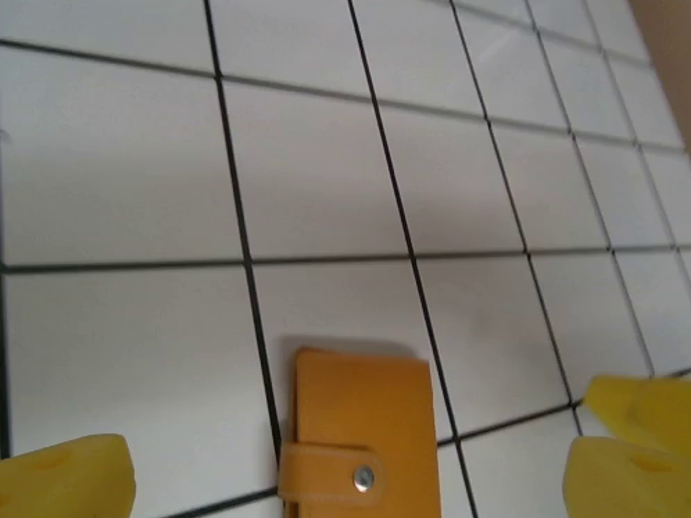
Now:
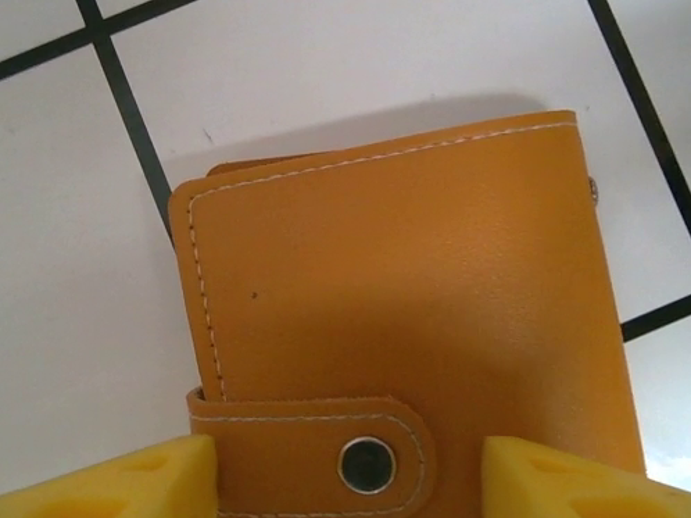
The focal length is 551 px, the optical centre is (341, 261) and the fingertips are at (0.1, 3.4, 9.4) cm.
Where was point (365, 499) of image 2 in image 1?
[362, 492]
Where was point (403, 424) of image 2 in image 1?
[377, 463]
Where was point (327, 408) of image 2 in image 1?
[350, 451]
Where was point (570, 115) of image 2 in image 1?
[427, 362]
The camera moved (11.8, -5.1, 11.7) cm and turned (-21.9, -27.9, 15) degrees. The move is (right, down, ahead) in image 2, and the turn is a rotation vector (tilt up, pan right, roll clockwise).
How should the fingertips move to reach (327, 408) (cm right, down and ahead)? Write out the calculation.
Same point in image 1: (350, 451)
Lens distortion: small
Without the rotation = (350, 451) rotated by (21.9, 27.9, -15) degrees = (663, 195)
Disparity in x = 663 - 327 = 336 px
Pixels from centre = 663 - 341 = 322 px
Depth = (focal length * move right - pixels from centre * move ahead) / disparity = (551 * 11.8 - 322 * 11.7) / 336 = (6501.8 - 3767.4) / 336 = 2734.4 / 336 = 8.1 cm
Right of the camera = (x - centre x) * depth / focal length = (327 - 341) * 8.1 / 551 = -0.2 cm
Down from the camera = (y - centre y) * depth / focal length = (408 - 261) * 8.1 / 551 = 2.2 cm
From the fingertips = (right, down, depth) - fingertips = (-0.2, 2.2, 8.1) - (0.1, 3.4, 9.4) = (-0.3, -1.2, -1.3) cm
Between the fingers? maybe
